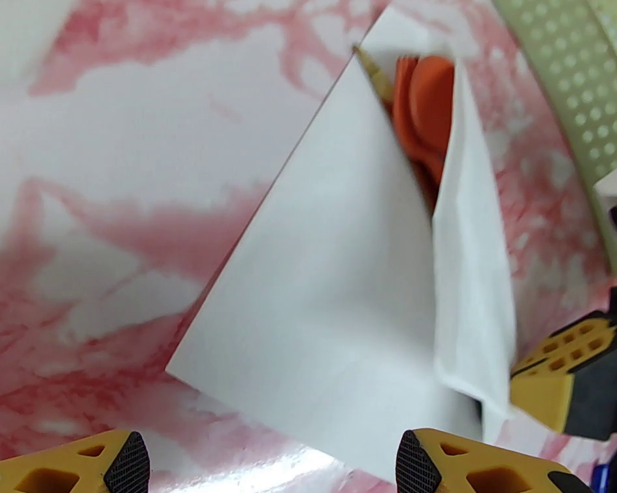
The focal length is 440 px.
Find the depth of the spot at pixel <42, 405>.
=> Roughly 10.7 centimeters
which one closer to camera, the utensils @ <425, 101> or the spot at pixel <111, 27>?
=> The spot at pixel <111, 27>
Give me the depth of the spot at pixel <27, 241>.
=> Roughly 11.2 centimeters
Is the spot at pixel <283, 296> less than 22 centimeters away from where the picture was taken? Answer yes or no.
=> Yes
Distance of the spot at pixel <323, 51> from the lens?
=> Roughly 18.2 centimeters
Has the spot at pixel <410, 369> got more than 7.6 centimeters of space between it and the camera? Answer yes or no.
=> Yes
